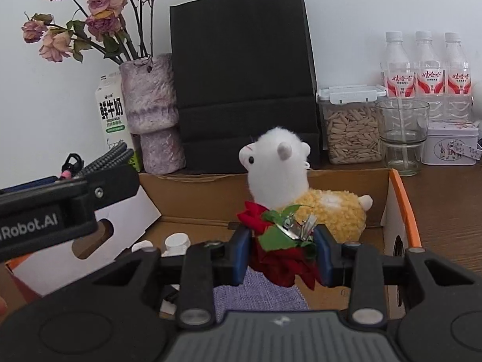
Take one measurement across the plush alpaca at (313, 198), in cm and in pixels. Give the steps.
Actual size ≈ 13.6 cm
Edges: (247, 145), (359, 235)
Apparent size = √((359 - 247)² + (235 - 145)²) = 144 px
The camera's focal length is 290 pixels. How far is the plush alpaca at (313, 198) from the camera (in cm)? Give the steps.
Distance = focal length × actual size / apparent size = 290 × 13.6 / 144 = 27.4 cm
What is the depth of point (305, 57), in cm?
44.6
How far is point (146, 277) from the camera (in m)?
0.070
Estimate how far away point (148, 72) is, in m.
0.501
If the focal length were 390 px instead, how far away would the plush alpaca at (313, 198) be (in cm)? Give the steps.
Distance = focal length × actual size / apparent size = 390 × 13.6 / 144 = 36.8 cm
